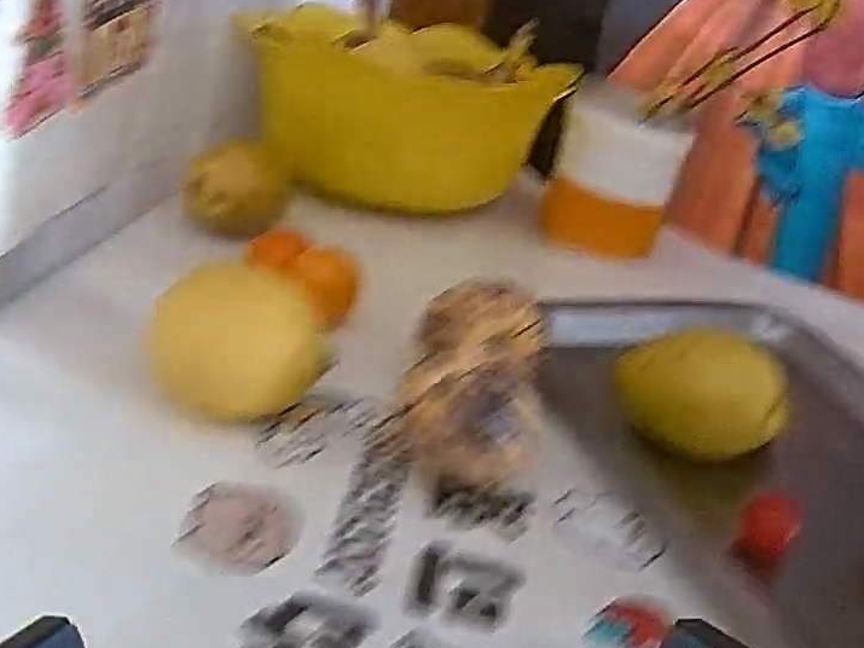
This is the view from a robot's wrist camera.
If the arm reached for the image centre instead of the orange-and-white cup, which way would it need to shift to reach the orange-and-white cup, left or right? Right
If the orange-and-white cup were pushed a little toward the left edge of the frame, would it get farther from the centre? No
